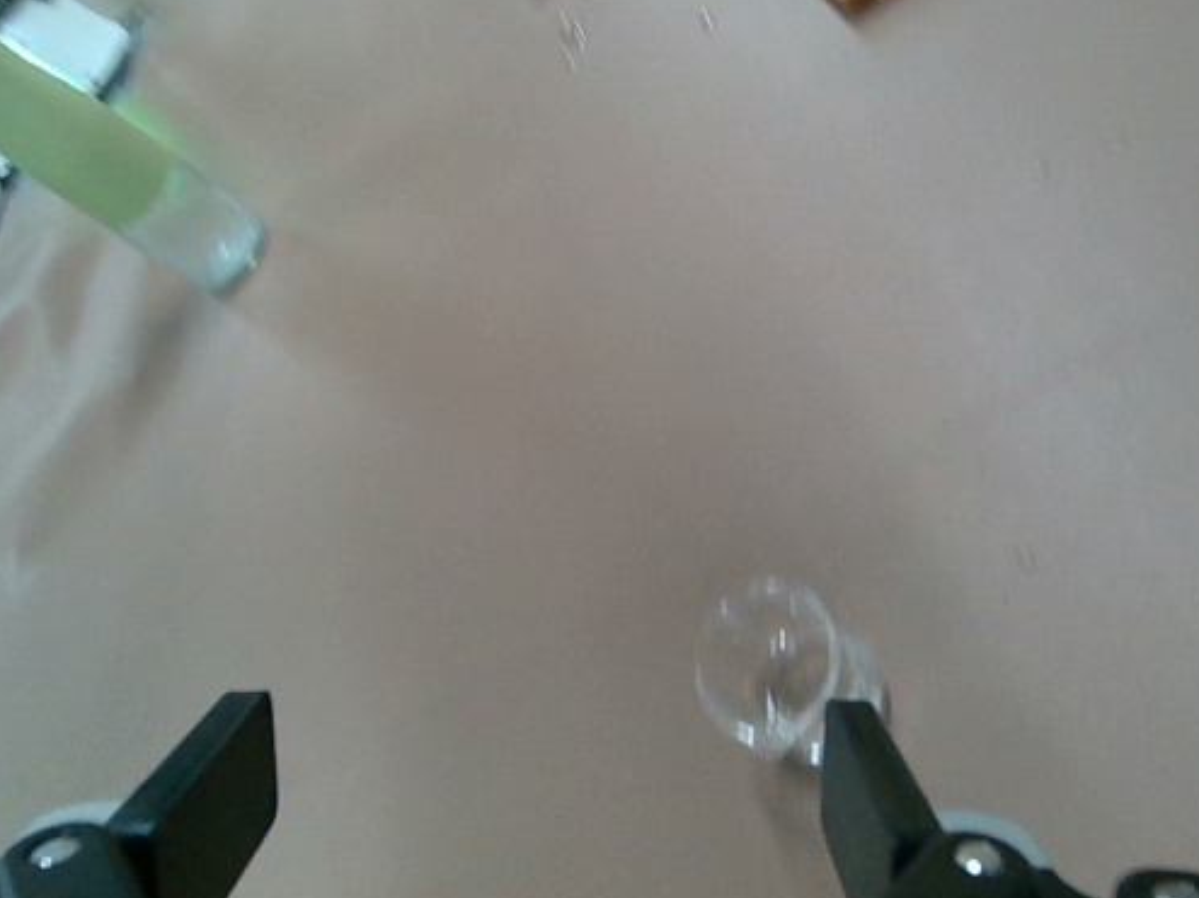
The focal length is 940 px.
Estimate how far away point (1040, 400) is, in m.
0.34
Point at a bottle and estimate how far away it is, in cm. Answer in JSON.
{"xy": [66, 141], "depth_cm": 59.9}
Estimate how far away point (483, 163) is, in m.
0.61
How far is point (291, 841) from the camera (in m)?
0.43
